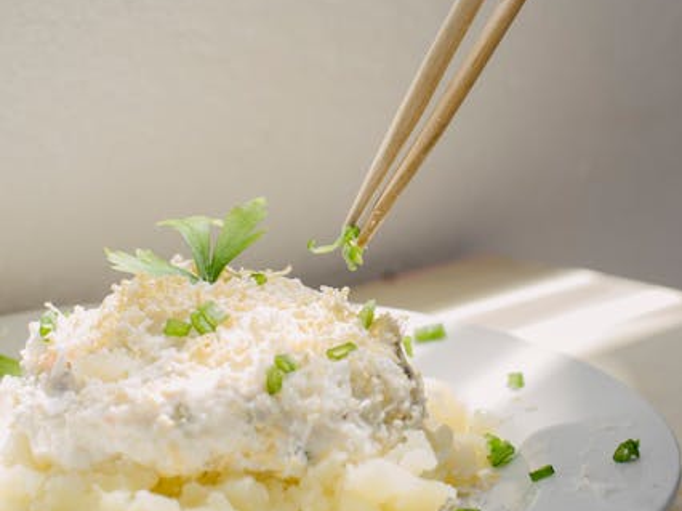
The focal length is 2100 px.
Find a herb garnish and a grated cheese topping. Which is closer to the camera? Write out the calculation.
Herb garnish: at (200, 244), depth ≈ 58.6 cm
Grated cheese topping: at (212, 382), depth ≈ 52.3 cm
Compare the depths: 52.3 < 58.6
Closer: grated cheese topping
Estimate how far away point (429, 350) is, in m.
0.651
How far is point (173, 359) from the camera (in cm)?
53.7
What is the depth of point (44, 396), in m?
0.530
